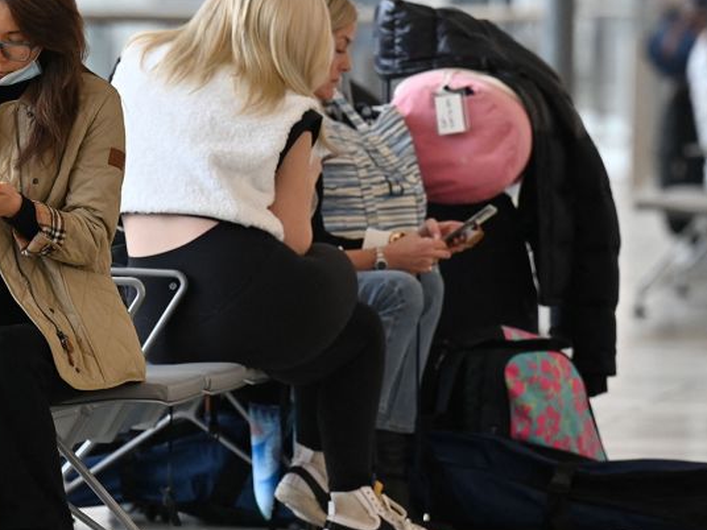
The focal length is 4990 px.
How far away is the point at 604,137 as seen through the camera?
131 feet

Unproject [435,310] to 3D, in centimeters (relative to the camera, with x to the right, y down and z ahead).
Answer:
(18, 10, 1114)

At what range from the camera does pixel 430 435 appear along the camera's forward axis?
36.8ft

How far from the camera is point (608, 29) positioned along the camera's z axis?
136ft

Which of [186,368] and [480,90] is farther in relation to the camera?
[480,90]

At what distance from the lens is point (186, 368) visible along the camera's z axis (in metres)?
10.0

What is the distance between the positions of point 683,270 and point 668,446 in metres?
7.97

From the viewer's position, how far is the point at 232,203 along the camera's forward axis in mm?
9968

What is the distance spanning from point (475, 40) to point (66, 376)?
3.19 meters

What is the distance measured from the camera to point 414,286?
10900 millimetres

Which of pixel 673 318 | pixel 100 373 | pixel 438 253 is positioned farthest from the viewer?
pixel 673 318

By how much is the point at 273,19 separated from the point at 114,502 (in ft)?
3.60

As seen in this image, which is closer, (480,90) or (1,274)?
(1,274)

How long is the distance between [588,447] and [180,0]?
22269 mm

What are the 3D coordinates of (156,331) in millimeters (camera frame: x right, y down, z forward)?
(-398, 134, 10074)

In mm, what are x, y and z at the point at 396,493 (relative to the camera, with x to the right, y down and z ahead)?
(94, 501, 10937)

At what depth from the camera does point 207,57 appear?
10207 mm

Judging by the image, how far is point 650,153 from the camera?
28.6 meters

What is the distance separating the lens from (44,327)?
30.2 feet

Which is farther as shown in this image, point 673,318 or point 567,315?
point 673,318

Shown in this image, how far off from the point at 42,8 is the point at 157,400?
77cm

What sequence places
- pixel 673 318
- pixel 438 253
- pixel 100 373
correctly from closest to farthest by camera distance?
pixel 100 373, pixel 438 253, pixel 673 318

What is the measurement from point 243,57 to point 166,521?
5.34ft
